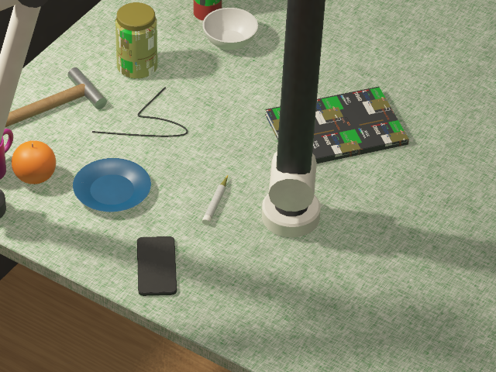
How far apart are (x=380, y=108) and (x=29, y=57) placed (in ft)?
3.055

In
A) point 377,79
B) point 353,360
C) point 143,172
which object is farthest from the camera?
point 377,79

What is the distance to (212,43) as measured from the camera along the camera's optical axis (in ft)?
12.922

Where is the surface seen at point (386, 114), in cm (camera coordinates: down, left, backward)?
(-14.1, -27.2, -380.1)

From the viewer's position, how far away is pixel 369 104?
3.822 meters

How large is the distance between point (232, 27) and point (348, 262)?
0.695 meters

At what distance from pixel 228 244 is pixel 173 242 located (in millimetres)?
100

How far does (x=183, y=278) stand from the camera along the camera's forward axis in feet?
11.445

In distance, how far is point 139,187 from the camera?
364.2 cm

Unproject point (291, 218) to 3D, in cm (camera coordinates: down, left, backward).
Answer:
(6.0, -7.9, -355.5)

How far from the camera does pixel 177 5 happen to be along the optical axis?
405.8 centimetres

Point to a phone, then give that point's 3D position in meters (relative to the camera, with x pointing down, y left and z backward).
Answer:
(156,266), at (0.145, 0.165, -3.498)

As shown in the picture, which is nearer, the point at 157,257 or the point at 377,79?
the point at 157,257

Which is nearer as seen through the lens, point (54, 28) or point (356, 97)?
point (356, 97)

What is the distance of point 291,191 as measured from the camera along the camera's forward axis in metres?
3.497

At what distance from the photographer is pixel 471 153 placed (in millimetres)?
3744

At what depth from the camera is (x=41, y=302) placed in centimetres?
459.3

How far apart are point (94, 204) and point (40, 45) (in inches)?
33.90
